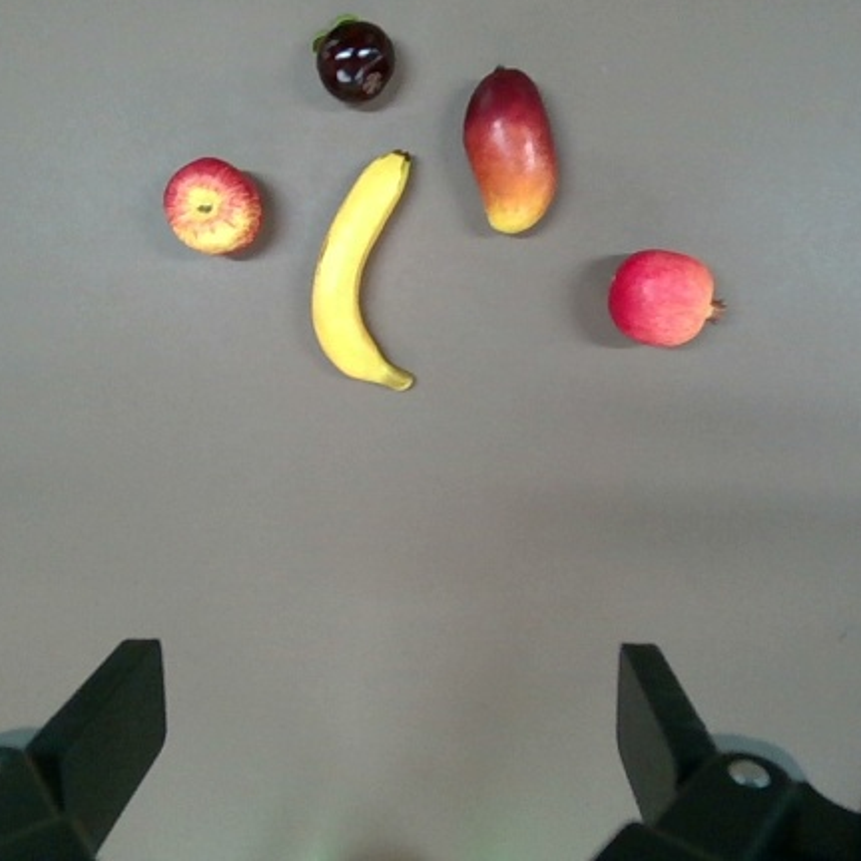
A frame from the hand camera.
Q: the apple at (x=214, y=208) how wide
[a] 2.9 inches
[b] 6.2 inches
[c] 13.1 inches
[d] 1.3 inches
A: a
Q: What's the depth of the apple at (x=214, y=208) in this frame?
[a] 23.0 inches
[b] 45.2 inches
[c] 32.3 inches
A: a
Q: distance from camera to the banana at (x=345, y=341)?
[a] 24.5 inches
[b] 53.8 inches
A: a
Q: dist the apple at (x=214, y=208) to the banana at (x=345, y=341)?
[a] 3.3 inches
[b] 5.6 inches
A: b
